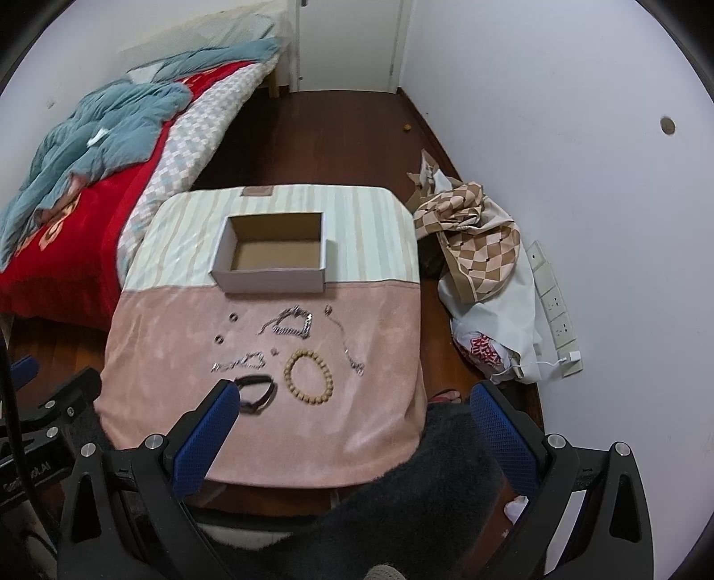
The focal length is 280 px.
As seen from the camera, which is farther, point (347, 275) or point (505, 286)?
point (505, 286)

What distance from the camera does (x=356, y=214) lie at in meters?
0.54

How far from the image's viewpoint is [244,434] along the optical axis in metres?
0.34

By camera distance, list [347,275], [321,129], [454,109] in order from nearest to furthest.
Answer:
[347,275] < [454,109] < [321,129]

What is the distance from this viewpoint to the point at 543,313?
73.4cm

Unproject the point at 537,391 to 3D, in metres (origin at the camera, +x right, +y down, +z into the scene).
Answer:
(0.619, 0.302, 0.751)

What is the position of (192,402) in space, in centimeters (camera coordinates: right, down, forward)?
(-25.1, 15.3, 35.1)

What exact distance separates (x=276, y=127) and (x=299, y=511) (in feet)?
6.60

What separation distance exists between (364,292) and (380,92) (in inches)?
93.26

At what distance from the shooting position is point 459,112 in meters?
1.09

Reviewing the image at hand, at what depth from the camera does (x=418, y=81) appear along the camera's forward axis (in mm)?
1484

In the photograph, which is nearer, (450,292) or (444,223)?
(444,223)

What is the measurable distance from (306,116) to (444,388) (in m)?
1.87

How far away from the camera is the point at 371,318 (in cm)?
44.0

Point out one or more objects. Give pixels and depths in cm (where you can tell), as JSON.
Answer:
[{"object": "empty open cardboard box", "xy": [275, 254], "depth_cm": 48.1}, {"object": "dark fuzzy cushion", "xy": [402, 491], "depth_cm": 25.9}, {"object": "thin silver chain", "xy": [356, 366]}, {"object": "small silver bracelet", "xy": [239, 362]}, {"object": "chunky silver chain", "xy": [290, 324]}, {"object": "black band", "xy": [255, 393]}]

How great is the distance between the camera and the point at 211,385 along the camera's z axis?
367mm

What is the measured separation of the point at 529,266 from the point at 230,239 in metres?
0.87

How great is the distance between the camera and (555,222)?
2.150 ft
